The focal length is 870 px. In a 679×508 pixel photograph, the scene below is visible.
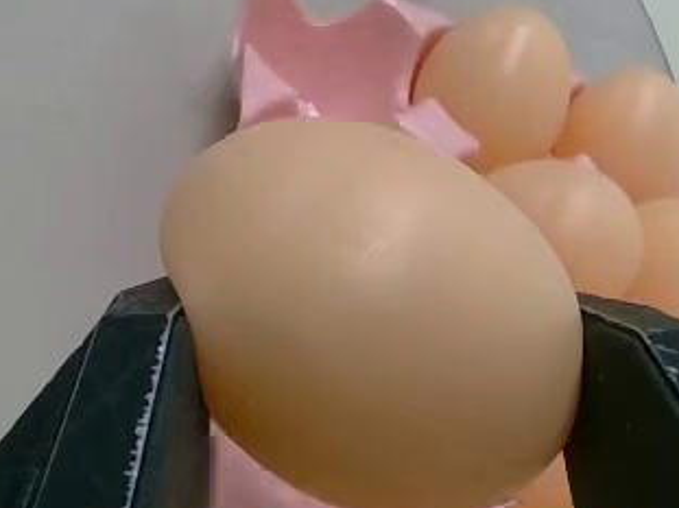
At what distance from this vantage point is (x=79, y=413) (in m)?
0.068

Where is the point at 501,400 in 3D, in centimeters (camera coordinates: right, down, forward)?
(1.5, 1.4, 8.2)

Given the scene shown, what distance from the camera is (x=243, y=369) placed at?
0.083 metres

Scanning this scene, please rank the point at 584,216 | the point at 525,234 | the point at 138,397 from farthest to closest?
the point at 584,216 → the point at 525,234 → the point at 138,397

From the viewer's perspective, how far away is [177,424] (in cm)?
7.5

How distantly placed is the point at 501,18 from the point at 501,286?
5.91 inches

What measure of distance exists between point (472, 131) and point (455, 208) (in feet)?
0.409

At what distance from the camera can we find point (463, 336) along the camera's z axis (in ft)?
0.266

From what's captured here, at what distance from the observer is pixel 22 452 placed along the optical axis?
6.6 centimetres

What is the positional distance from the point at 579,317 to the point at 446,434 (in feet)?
0.066

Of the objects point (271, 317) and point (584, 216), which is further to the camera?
point (584, 216)

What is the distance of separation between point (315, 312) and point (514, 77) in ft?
0.491

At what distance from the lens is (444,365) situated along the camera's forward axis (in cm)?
8.0

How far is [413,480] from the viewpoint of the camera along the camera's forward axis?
8.3cm

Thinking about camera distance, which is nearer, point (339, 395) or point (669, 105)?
point (339, 395)

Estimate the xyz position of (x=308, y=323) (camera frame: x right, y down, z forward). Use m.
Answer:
(-0.003, 0.007, 0.081)

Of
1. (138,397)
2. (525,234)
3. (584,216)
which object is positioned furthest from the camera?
(584,216)

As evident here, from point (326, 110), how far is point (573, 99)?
7.4cm

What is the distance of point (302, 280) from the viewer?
0.268 feet

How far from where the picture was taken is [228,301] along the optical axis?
8.3 cm

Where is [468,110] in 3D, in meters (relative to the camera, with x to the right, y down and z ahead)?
(0.031, -0.035, 0.211)

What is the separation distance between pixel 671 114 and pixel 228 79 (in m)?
0.117
